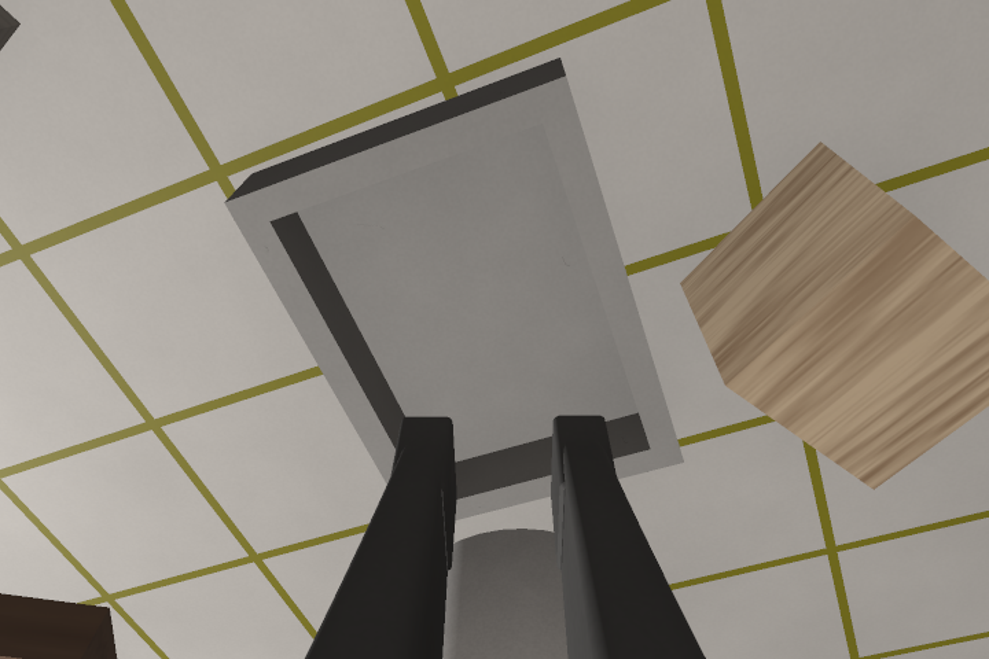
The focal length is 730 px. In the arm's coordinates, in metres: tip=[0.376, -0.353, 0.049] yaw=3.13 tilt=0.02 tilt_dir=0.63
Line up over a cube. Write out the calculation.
Cube: pixel (857, 321)
Spot straight below the gripper: (505, 267)
Offset right in the picture ≈ 0.059 m
Offset up in the picture ≈ 0.008 m (as if seen from straight overhead; perspective puts the point's pixel below the landing spot)
Picture right, in the arm's axes = (cos(yaw), sin(yaw)) = (cos(3.13), sin(3.13)) = (-1.000, 0.012)
Picture up, in the arm's axes = (-sin(yaw), cos(yaw)) = (-0.012, -1.000)
Move = offset right × picture right + offset up × picture up = 0.059 × (-1.000, 0.012) + 0.008 × (-0.012, -1.000) = (-0.059, -0.007) m
New position = tip + move = (0.376, -0.353) + (-0.059, -0.007) = (0.317, -0.360) m
Length of the move = √((-0.059)² + (-0.007)²) = 0.059 m
Lined up to begin with (within 0.02 m)? 0.059 ≥ 0.02, so no
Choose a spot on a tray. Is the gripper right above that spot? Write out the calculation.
Tray: pixel (466, 284)
Spot straight below the gripper: (505, 267)
Offset right in the picture ≈ -0.008 m
Offset up in the picture ≈ -0.004 m
Picture right, in the arm's axes = (cos(yaw), sin(yaw)) = (cos(3.13), sin(3.13)) = (-1.000, 0.012)
Picture up, in the arm's axes = (-sin(yaw), cos(yaw)) = (-0.012, -1.000)
Move = offset right × picture right + offset up × picture up = -0.008 × (-1.000, 0.012) + (-0.004) × (-0.012, -1.000) = (0.008, 0.004) m
New position = tip + move = (0.376, -0.353) + (0.008, 0.004) = (0.384, -0.349) m
Length of the move = √(0.008² + 0.004²) = 0.009 m
Lined up (within 0.02 m)? 0.009 < 0.02, so yes
